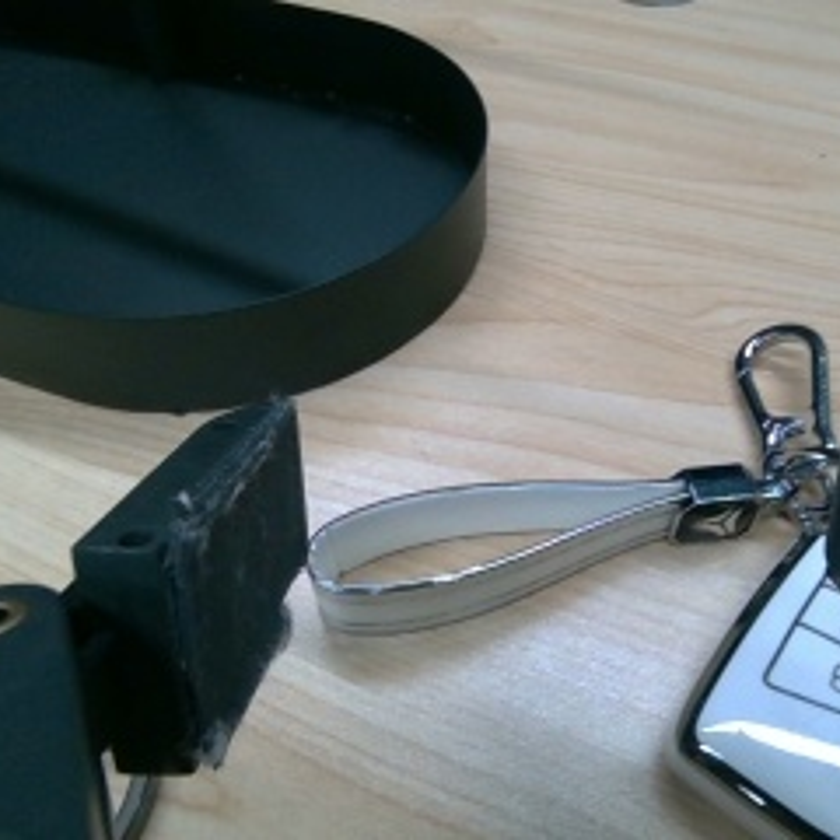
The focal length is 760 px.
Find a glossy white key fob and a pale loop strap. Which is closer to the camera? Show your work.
Glossy white key fob: pixel (820, 750), depth ≈ 11.7 cm
Pale loop strap: pixel (607, 516), depth ≈ 15.0 cm
Comparison: 11.7 < 15.0
Closer to the camera: glossy white key fob
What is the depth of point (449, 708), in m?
0.136
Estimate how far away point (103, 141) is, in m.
0.254
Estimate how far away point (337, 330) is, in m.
0.175
